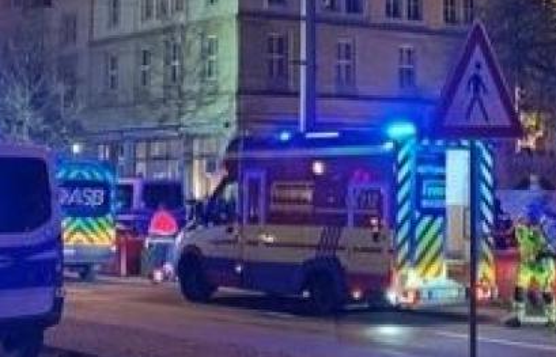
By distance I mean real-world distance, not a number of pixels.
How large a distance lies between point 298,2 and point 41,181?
162ft

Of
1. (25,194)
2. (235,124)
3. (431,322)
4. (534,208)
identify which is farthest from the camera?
(235,124)

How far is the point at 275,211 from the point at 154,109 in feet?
143

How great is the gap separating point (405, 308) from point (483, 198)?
8.24 ft

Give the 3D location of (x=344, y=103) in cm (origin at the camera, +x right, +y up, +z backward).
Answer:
(313, 351, -6404)

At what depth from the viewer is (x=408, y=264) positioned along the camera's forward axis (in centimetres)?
2036

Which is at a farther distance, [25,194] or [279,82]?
[279,82]

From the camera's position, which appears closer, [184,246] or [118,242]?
[184,246]

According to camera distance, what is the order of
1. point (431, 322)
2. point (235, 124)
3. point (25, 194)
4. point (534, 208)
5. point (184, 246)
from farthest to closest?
point (235, 124)
point (534, 208)
point (184, 246)
point (431, 322)
point (25, 194)

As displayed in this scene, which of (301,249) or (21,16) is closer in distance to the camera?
(301,249)

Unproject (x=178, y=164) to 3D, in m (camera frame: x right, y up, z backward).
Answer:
(-4.66, 0.64, -64.56)

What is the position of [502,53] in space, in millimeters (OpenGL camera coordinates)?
(6738, 3762, -40731)

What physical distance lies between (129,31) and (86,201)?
37.7 metres

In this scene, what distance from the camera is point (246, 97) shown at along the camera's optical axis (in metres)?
60.9

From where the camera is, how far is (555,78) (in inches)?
1618

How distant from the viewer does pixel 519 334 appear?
18.1 meters

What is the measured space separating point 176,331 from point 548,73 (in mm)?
25142

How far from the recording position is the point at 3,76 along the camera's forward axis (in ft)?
218

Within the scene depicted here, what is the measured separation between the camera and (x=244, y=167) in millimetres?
23321

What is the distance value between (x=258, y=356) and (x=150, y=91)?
169 feet

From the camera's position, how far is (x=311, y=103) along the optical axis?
3738cm

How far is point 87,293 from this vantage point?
85.5 feet

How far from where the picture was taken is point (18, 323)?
13999 millimetres
